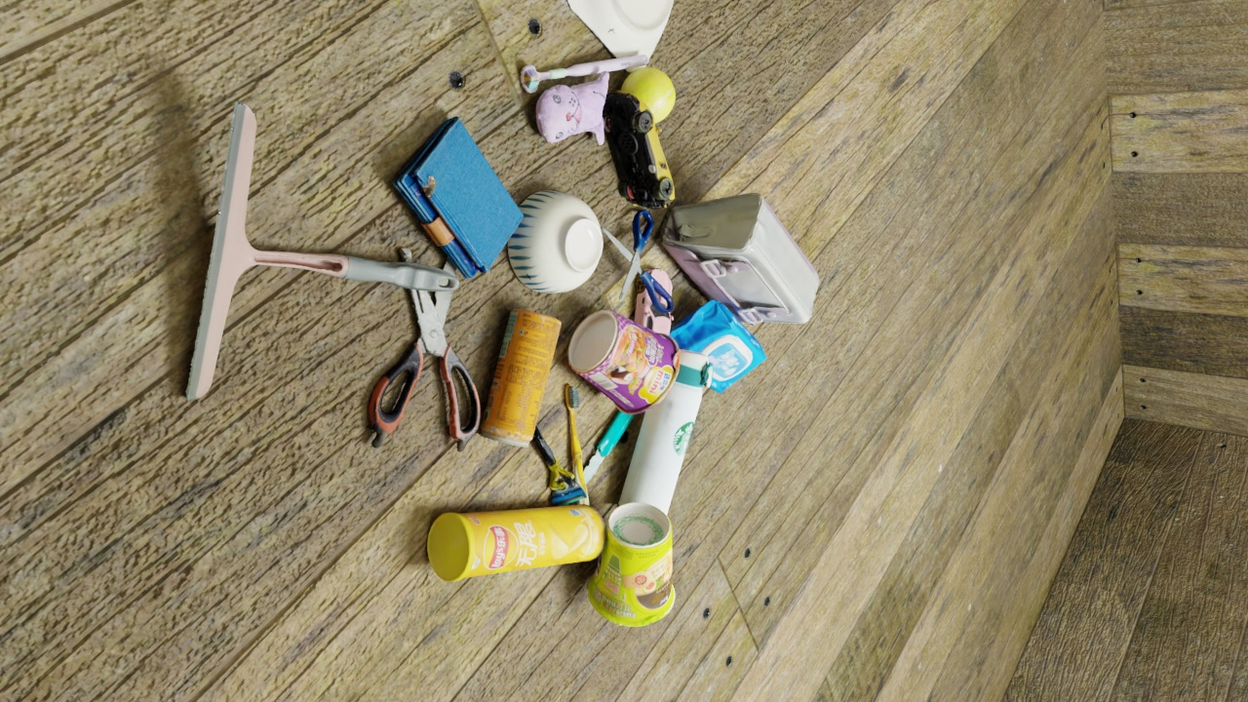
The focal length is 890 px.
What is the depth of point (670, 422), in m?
1.121
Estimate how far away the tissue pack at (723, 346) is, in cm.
122.3
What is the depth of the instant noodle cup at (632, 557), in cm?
110.8
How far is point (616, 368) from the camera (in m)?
1.022
